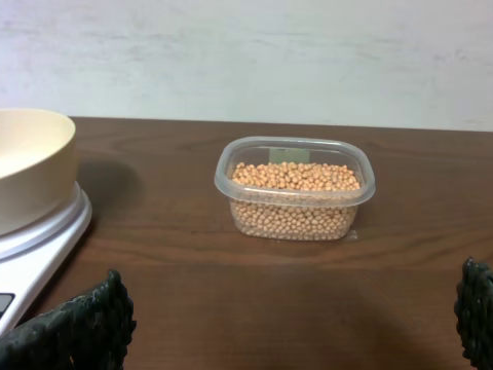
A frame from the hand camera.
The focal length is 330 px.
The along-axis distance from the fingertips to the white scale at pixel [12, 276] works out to 13.9 centimetres.
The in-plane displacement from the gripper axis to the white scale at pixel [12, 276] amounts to 22.4 centimetres left and 10.9 centimetres down.
